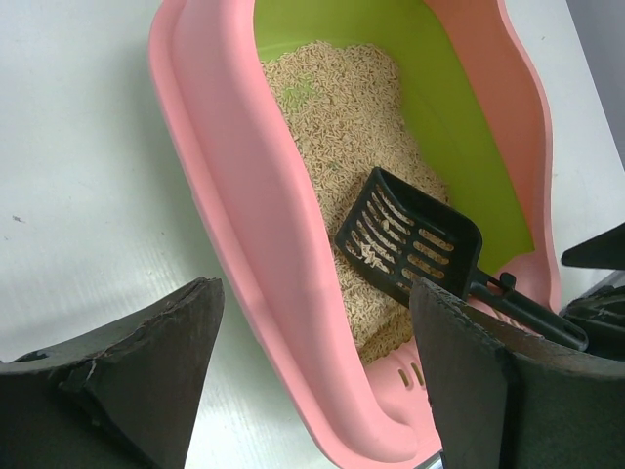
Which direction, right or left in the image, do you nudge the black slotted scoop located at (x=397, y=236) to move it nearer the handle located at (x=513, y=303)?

right

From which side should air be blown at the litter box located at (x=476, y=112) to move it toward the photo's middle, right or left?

right

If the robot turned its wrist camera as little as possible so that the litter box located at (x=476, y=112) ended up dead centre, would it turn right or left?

right

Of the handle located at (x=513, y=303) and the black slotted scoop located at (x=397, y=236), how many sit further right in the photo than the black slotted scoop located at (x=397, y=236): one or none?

one

